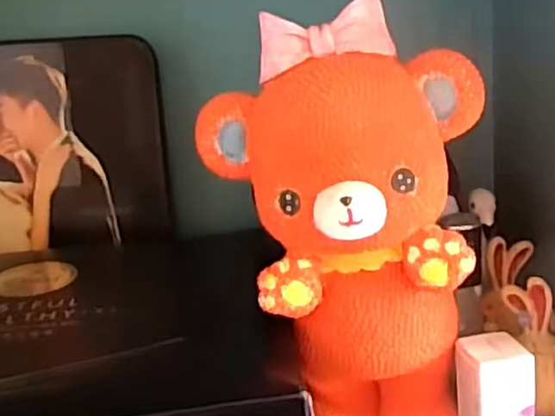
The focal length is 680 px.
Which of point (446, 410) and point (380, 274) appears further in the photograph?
point (446, 410)

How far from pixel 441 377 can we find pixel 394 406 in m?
0.034

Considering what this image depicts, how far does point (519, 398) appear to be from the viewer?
0.373 metres

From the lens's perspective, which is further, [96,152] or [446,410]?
[96,152]

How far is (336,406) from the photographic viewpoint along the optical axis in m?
0.407

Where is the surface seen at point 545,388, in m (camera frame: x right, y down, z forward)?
(0.164, 0.111, 0.406)

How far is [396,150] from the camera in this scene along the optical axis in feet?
1.087

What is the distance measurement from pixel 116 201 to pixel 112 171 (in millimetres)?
25

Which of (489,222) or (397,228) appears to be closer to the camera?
(397,228)

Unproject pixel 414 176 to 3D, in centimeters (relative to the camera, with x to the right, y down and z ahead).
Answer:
(6.9, -1.6, 33.3)

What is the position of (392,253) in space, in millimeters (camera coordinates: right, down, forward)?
(63, 25, 365)

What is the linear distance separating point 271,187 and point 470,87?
0.115m

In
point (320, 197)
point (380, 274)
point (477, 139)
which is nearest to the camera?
point (320, 197)

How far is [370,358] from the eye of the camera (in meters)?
0.373

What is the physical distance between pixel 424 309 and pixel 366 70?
135 mm

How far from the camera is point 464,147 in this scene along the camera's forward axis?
1.913ft

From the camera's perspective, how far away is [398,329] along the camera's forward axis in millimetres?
370

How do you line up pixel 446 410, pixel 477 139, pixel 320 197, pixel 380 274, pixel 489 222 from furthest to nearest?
pixel 477 139, pixel 489 222, pixel 446 410, pixel 380 274, pixel 320 197

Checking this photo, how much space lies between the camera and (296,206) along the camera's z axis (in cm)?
33.9

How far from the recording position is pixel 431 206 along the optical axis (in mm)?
345

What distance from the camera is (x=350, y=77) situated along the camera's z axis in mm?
335

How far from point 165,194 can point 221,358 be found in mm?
144

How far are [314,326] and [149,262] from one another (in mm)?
223
